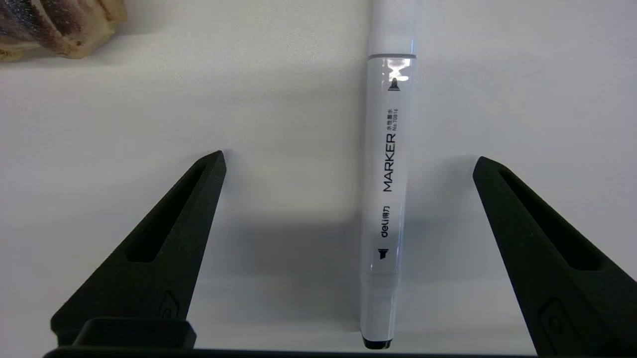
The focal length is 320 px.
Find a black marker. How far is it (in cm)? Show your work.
Pixel: (388, 173)
Edges: (363, 173), (407, 175)
Span in pixels = √((407 - 363)² + (175 - 173)²) = 44 px
Physical span ≈ 1.6 cm
Distance from the camera = focal length · physical span / span in pixels = 320 · 1.6 / 44 = 11.6 cm
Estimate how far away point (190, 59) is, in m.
0.119
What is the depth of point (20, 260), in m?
0.134
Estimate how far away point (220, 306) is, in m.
0.138
